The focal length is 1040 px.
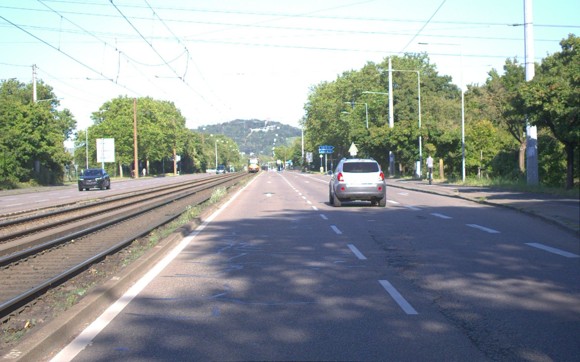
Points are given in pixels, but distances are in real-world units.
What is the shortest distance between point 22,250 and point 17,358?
12042 mm

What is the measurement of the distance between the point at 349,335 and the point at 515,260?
7376 millimetres

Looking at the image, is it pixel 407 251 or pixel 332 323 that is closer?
pixel 332 323

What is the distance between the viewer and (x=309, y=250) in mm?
18738

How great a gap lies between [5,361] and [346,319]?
350 centimetres

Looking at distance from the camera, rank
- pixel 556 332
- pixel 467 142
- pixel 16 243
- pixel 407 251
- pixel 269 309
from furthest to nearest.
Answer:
pixel 467 142, pixel 16 243, pixel 407 251, pixel 269 309, pixel 556 332

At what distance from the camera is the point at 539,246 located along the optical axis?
1893 centimetres

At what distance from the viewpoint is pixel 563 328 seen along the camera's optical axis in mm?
9853

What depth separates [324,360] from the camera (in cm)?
844

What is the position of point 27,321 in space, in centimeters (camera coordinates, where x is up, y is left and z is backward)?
(-153, 278, -1105)

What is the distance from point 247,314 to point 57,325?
6.76 ft

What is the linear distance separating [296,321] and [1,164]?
72.6 m

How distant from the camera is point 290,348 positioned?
8813 mm

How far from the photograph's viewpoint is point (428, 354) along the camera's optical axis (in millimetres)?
8558

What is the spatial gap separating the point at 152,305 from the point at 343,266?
4.91 meters

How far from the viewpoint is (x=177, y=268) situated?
15.6 meters

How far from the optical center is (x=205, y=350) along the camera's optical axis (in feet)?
28.8

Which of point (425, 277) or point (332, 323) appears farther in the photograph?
point (425, 277)

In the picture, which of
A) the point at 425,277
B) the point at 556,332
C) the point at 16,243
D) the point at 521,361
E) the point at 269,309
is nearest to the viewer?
the point at 521,361

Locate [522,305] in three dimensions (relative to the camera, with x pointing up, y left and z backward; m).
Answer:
(-1.40, -2.58, -11.41)

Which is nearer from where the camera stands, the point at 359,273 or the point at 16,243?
the point at 359,273

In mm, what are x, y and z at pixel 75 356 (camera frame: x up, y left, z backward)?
(-1459, 1739, -8470)

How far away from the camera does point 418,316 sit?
419 inches
